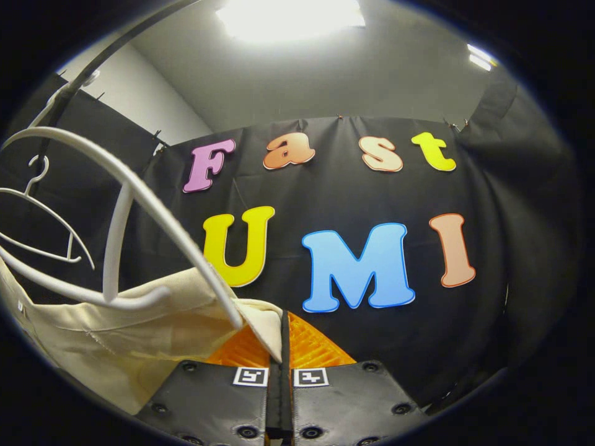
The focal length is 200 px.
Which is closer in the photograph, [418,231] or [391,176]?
[418,231]

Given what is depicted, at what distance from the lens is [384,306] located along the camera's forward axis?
1.635 ft

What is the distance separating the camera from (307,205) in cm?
68.8

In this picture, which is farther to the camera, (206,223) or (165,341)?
(206,223)

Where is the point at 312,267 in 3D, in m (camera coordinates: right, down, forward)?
(0.046, 0.155, 0.592)

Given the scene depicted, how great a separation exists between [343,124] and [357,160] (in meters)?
0.281

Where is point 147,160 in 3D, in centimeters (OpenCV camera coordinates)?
(-92.3, -45.6, 93.0)

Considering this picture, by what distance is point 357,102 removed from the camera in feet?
5.888

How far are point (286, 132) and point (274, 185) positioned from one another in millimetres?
356

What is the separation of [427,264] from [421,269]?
3.0cm

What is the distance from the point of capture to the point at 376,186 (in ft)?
2.201

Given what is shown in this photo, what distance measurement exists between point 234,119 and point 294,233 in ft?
7.630

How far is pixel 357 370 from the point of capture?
0.201ft

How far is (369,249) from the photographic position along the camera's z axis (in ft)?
1.906

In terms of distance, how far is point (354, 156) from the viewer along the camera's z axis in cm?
74.6

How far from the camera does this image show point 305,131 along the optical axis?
2.811 feet

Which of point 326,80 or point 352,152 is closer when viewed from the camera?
point 352,152
